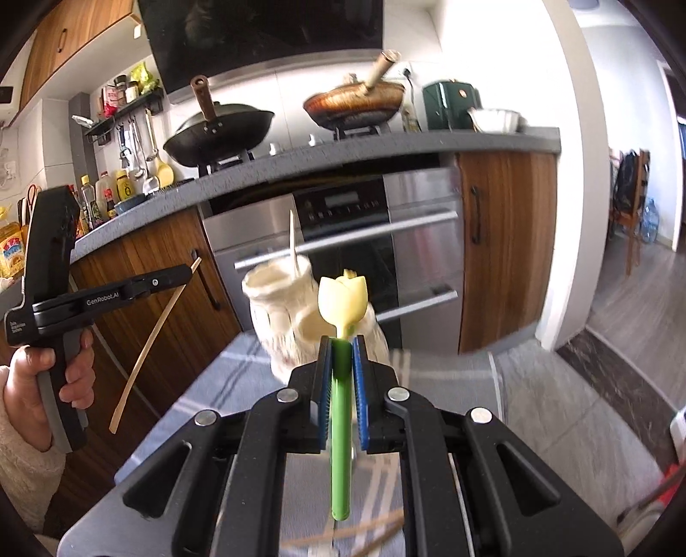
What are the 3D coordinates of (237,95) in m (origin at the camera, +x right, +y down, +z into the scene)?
(-0.409, -0.742, 0.806)

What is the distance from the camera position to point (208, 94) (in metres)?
0.368

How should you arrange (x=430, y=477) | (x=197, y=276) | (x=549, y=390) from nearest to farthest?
(x=430, y=477) → (x=197, y=276) → (x=549, y=390)

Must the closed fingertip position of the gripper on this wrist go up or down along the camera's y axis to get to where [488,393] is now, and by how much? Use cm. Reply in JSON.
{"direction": "down", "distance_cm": 9.3}

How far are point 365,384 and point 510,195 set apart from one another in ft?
2.407

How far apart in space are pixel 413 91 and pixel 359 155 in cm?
78.9

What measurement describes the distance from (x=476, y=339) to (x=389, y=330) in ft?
1.128

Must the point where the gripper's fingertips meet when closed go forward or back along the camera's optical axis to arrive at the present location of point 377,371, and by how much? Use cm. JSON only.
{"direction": "back", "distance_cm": 3.8}

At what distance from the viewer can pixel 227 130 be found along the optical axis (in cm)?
55.3

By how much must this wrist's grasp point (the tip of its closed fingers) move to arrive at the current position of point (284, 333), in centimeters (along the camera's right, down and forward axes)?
(-5.8, 1.9, 14.0)

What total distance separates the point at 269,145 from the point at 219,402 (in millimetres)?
938

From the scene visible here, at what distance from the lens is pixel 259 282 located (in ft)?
1.005

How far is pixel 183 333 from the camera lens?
57.1 centimetres

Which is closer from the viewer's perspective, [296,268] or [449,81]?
[296,268]

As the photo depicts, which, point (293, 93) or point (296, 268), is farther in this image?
point (293, 93)

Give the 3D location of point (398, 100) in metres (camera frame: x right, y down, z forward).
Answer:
(0.171, -0.526, 0.624)

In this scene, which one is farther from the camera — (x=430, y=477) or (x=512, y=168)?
(x=512, y=168)

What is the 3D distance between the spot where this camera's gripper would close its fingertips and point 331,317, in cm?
1.9

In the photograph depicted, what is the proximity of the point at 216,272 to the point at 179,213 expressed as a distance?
15.2 cm

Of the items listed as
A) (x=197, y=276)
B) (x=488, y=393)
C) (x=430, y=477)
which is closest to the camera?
(x=430, y=477)

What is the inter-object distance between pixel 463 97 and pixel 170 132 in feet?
3.872

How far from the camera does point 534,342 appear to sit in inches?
33.86

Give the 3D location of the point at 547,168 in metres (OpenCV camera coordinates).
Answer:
(0.643, -0.350, 0.571)

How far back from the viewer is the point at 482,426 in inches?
2.20

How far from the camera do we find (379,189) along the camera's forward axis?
0.528m

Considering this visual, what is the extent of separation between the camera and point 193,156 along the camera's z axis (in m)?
0.588

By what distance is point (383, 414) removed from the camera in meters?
0.069
